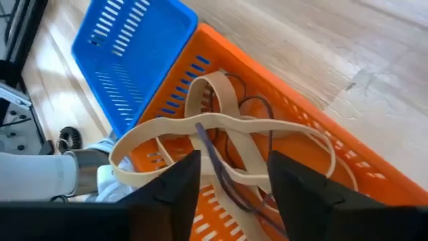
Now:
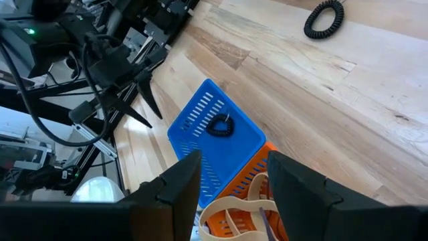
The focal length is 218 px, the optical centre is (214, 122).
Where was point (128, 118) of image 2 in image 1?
[36, 53]
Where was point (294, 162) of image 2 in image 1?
on the gripper
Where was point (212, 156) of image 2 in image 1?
[141, 79]
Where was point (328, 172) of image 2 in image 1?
[290, 67]
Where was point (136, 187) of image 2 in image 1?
[58, 136]
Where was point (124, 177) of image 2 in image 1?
[43, 128]
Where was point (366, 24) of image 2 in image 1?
out of view
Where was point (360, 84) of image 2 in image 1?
out of view
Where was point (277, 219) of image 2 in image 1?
[225, 138]
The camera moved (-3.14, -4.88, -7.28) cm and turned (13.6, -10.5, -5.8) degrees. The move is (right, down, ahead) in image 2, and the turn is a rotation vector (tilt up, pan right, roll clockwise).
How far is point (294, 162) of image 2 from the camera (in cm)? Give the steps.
Same point in image 1: it moves with the camera, so can't triangulate
Estimated depth ≈ 8.8 cm
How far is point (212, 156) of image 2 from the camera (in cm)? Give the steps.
Same point in image 1: (141, 79)
Lens distortion: small
With the camera's turn undone = (141, 79) rotated by (-13.6, 10.5, 5.8) degrees = (186, 127)
Parallax in y = 127 − 156 = -29 px
Pixels from centre = 127 − 122 = 5 px
Depth = (focal length × move down − pixels from centre × move ahead) ÷ parallax = (218 × (-4.88) − 5 × (-7.28)) ÷ (-29) = (-1063.84 − (-36.4)) ÷ (-29) = -1027.44 ÷ (-29) = 35.4 cm
